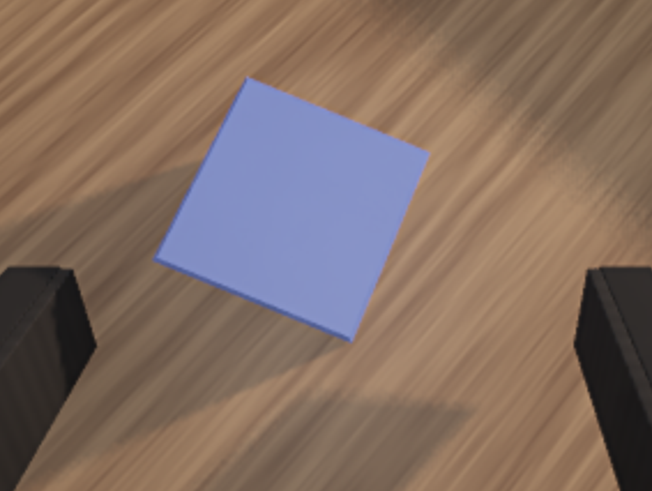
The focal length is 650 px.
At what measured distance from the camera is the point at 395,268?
110mm

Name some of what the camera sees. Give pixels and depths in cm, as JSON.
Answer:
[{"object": "block", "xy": [293, 208], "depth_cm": 8.5}, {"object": "tray", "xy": [482, 5], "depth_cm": 11.6}]

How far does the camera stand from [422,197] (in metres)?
0.112

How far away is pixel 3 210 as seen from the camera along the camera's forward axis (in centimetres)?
11.4

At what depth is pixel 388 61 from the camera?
0.116 metres

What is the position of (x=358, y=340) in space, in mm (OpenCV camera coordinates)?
(6, 15, 109)

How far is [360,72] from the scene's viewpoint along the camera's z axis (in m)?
0.115

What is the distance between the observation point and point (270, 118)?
0.087 metres

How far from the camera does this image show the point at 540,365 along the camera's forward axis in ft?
0.350

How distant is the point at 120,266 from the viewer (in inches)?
4.42
